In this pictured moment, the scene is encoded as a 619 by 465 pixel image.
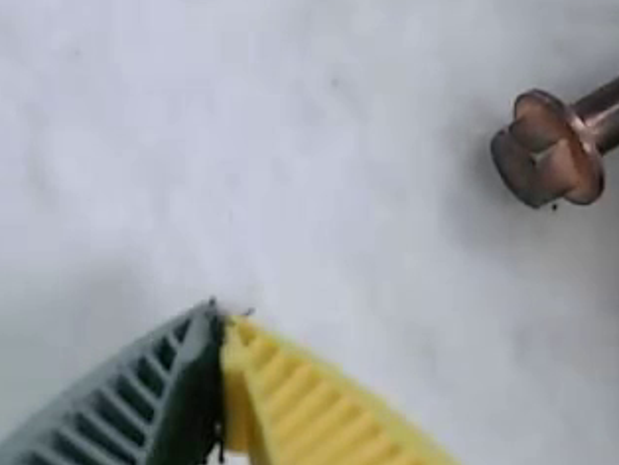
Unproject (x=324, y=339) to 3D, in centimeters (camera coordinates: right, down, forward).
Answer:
(0.2, 1.7, 14.3)

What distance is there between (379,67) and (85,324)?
0.064 meters

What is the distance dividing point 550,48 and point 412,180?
0.032m

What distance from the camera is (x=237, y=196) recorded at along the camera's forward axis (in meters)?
0.146

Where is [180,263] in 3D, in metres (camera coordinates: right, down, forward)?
(-0.021, 0.005, 0.144)

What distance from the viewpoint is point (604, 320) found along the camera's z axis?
0.474ft

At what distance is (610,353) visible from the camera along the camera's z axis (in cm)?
14.4

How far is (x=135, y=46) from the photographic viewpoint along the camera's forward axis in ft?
0.487

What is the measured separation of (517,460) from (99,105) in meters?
0.088

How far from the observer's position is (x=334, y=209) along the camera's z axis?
0.478 ft

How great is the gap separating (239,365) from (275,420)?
0.012 metres

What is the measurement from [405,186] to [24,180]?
6.3 cm

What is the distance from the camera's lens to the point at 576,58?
5.87 inches

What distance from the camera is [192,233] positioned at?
0.145 meters

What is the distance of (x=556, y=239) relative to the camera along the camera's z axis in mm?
146

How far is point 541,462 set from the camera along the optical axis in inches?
5.59

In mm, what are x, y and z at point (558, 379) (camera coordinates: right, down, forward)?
(39, 23, 143)
